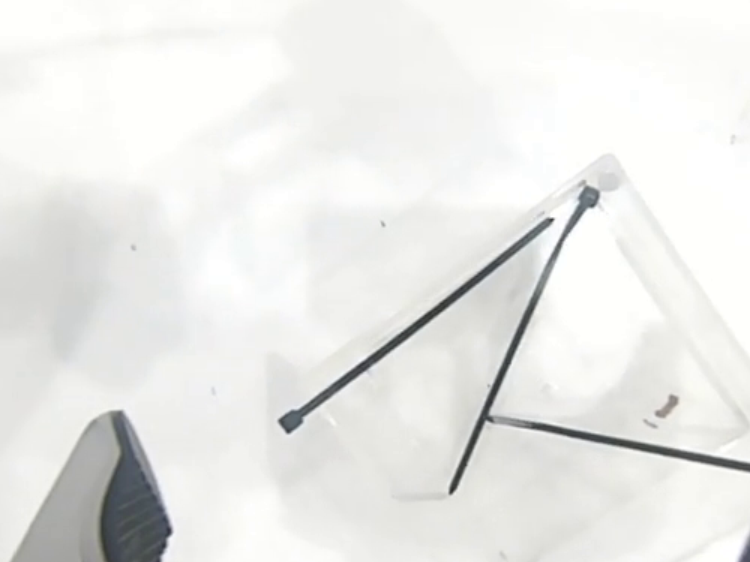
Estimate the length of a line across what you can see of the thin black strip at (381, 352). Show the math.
Actual span ≈ 10.6 cm
Endpoints: (281, 428), (553, 223)
Span in pixels = sqrt((553 - 281)^2 + (428 - 223)^2) = 341 px
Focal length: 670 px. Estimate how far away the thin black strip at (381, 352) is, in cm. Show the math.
Distance = focal length * actual span / span in pixels = 670 * 10.6 / 341 = 20.8 cm
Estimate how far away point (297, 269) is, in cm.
20.6
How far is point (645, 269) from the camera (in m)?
0.195
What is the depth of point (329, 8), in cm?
19.3
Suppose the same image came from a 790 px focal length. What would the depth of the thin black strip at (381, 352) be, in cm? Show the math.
Distance = focal length * actual span / span in pixels = 790 * 10.6 / 341 = 24.6 cm
